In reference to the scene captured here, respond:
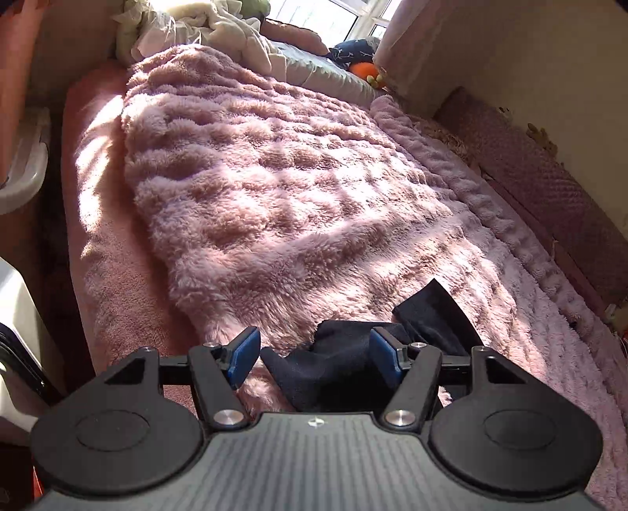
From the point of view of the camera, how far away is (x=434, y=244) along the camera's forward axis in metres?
0.513

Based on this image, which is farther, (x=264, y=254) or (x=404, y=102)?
(x=404, y=102)

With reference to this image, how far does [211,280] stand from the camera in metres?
0.249

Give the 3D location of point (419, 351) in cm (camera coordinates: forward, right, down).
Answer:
(10.1, 3.9, 3.2)

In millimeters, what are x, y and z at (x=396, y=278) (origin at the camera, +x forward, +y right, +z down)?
(394, 112, 18)

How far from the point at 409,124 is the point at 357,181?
93.3 centimetres

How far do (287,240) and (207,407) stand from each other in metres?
0.287

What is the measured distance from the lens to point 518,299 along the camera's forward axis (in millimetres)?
569

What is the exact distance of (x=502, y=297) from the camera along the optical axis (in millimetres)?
515

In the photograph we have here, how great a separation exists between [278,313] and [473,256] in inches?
19.58

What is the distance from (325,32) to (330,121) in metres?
1.609

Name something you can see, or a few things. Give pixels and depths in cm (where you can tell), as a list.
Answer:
- shaggy pink blanket [274, 188]: 40.2 cm
- quilted mauve headboard [550, 188]: 153.1 cm
- orange soft toy [364, 70]: 143.0 cm
- dark navy pants [353, 353]

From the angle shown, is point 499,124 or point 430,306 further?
point 499,124

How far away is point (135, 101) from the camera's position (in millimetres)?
373

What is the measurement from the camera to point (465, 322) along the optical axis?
0.354 metres

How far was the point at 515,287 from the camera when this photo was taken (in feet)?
2.001

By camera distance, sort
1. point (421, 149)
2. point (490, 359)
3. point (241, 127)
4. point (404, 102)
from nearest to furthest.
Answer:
point (490, 359) → point (241, 127) → point (421, 149) → point (404, 102)

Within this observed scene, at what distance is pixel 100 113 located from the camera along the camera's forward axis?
1.443 ft
